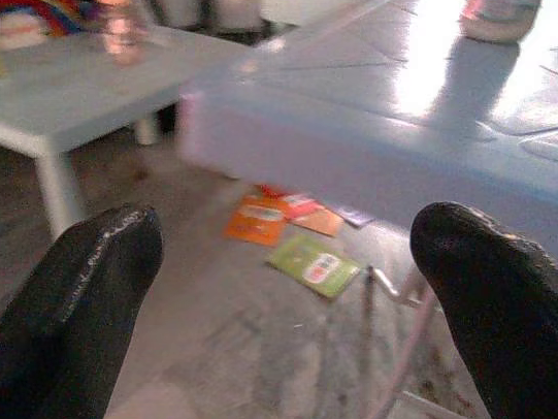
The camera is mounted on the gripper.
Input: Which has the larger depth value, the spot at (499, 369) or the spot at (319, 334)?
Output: As for the spot at (499, 369) and the spot at (319, 334), the farther away is the spot at (319, 334).
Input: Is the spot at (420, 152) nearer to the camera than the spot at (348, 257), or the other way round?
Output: Of the spot at (348, 257) and the spot at (420, 152), nearest the camera position is the spot at (420, 152).
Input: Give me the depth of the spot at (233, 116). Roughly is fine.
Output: The image puts the spot at (233, 116) at a depth of 0.22 metres.
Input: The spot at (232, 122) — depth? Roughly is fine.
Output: In camera coordinates, the spot at (232, 122) has a depth of 0.22 metres.
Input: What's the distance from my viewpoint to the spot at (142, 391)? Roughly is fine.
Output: The camera sees the spot at (142, 391) at a depth of 0.83 metres.
